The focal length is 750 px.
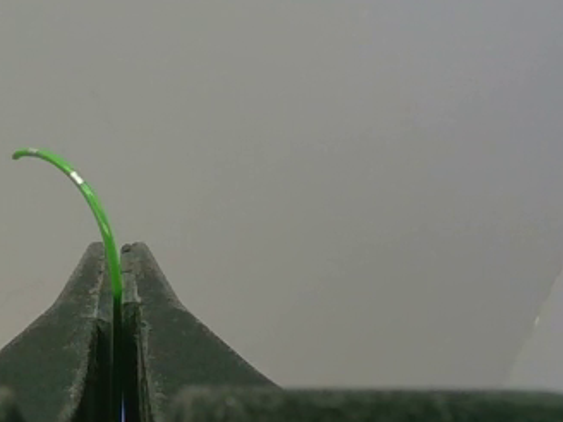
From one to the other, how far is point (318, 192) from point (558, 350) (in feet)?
0.824

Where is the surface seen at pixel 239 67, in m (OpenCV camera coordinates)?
(-0.037, -0.121, 0.633)

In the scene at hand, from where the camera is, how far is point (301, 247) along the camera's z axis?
0.726m

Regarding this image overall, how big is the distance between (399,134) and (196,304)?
10.07 inches

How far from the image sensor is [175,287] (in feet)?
2.426

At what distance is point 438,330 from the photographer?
0.783 m

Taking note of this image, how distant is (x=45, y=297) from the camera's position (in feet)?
2.419

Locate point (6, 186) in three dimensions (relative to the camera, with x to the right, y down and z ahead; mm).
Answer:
(-260, -23, 674)

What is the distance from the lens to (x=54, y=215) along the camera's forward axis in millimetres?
691

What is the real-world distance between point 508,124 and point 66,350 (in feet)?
2.076

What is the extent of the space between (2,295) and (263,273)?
10.52 inches

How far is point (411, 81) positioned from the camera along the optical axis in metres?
0.651

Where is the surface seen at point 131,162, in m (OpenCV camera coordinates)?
(-0.138, -0.045, 0.670)

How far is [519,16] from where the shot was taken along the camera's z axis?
0.631 meters

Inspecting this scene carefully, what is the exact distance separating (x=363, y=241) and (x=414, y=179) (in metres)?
0.076

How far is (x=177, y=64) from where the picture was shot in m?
0.628

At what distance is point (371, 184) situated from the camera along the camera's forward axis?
0.697m

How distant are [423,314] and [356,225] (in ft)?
0.405
